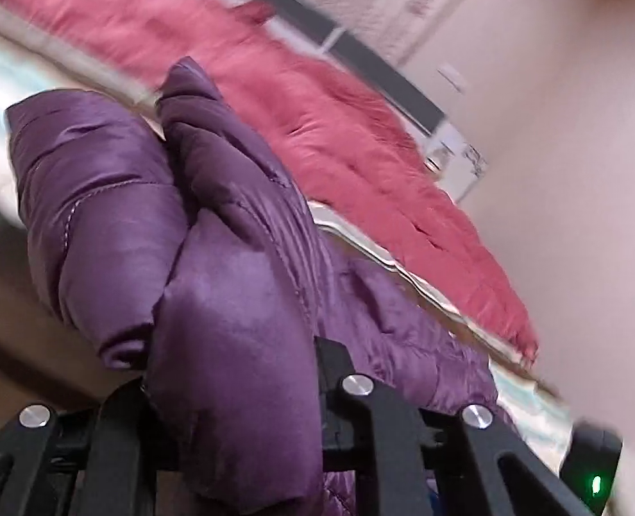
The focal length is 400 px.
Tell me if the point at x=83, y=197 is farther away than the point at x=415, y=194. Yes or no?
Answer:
No.
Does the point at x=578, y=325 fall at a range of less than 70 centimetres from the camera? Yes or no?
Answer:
No.
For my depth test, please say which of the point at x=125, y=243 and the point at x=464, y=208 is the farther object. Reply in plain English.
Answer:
Between the point at x=125, y=243 and the point at x=464, y=208, the object deeper in the scene is the point at x=464, y=208.
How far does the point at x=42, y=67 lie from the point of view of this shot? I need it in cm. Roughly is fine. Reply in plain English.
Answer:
The range from the camera to the point at x=42, y=67 is 28 centimetres.
